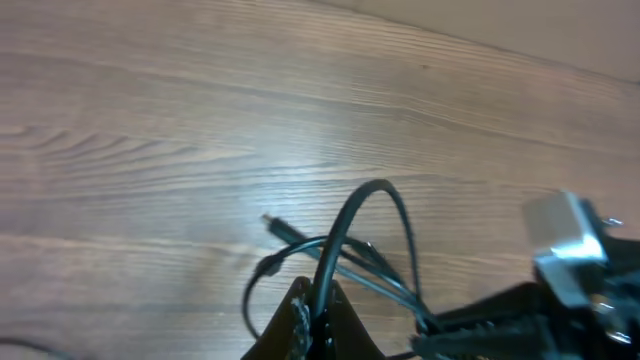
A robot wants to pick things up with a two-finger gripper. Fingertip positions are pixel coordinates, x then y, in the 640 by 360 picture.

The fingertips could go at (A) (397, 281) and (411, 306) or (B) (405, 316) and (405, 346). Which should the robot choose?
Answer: A

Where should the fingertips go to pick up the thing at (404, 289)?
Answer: [[399, 279], [410, 307]]

